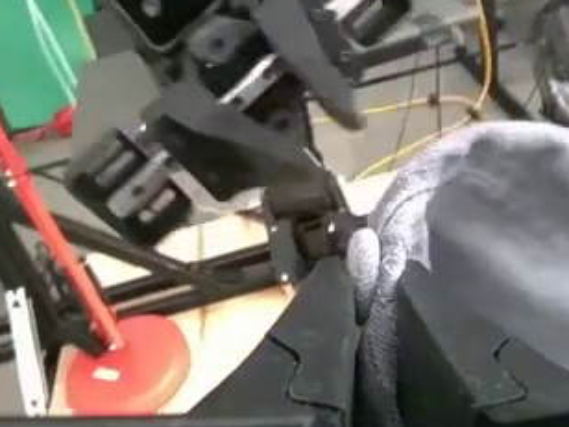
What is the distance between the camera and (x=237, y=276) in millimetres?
824

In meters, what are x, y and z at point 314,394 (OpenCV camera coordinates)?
(0.003, 0.018, 0.061)

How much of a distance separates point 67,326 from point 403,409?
721 mm

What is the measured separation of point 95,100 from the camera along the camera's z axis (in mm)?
1346

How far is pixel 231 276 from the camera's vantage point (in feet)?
2.704

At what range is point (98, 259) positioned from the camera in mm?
942

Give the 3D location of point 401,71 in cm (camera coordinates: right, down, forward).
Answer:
(67.4, -81.8, 335.5)

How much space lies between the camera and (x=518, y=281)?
0.480 ft

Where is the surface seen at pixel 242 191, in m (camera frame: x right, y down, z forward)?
(-0.019, -0.011, 0.280)

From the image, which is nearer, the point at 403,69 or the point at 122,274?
the point at 122,274

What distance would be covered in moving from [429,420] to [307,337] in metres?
0.018

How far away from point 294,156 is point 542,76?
2.221 m

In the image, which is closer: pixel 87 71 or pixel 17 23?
pixel 87 71

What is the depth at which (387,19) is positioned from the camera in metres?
0.296

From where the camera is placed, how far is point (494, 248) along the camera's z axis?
0.473ft

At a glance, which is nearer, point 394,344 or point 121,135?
point 394,344

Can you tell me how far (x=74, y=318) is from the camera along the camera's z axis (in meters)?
0.745

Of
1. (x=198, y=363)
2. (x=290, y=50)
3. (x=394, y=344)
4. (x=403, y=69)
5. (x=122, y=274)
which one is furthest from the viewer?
(x=403, y=69)

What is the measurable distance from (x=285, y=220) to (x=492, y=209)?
2.417 feet

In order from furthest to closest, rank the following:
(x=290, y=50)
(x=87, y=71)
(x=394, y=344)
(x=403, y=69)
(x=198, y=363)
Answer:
1. (x=403, y=69)
2. (x=87, y=71)
3. (x=198, y=363)
4. (x=290, y=50)
5. (x=394, y=344)

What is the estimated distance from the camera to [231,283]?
81.3 centimetres

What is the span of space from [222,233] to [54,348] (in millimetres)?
289

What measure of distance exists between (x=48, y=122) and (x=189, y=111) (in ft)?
11.619
